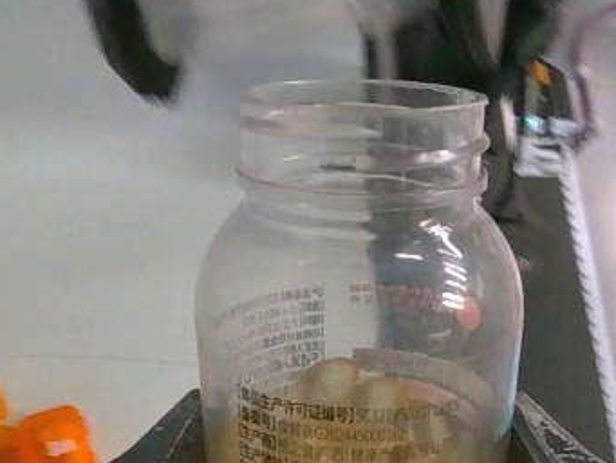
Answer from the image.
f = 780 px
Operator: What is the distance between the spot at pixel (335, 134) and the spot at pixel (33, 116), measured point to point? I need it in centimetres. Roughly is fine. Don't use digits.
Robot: Forty-two centimetres
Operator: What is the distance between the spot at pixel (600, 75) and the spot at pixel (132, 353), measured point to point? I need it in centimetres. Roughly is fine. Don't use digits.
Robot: Thirty-nine centimetres
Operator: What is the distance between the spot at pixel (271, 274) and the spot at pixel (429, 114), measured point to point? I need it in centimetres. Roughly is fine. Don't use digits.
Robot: Three centimetres
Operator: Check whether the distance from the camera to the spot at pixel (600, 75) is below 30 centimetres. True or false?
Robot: False
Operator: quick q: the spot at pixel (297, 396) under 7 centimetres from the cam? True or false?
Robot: False
